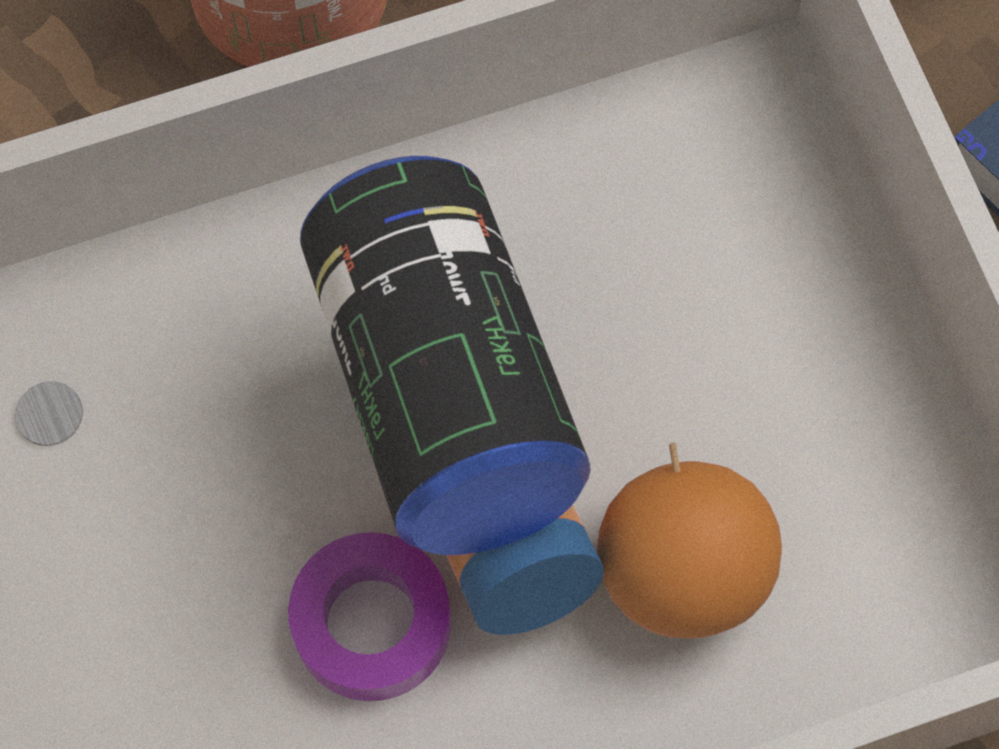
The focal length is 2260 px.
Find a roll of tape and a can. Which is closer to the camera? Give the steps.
Roll of tape: pixel (350, 570), depth ≈ 80.0 cm
Can: pixel (442, 356), depth ≈ 71.6 cm
Comparison: 71.6 < 80.0
Closer to the camera: can
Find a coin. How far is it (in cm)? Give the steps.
Pixel: (48, 414)
Edge pixels: (25, 437), (73, 389)
Size in the image = sqrt((73 - 25)^2 + (437 - 389)^2) = 68 px
Actual size ≈ 2.5 cm
Distance from the camera = focal length * actual size / size in the image = 2260 * 2.5 / 68 = 83.1 cm
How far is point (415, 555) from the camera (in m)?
0.801
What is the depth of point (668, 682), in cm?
80.3
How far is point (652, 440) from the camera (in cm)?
83.6
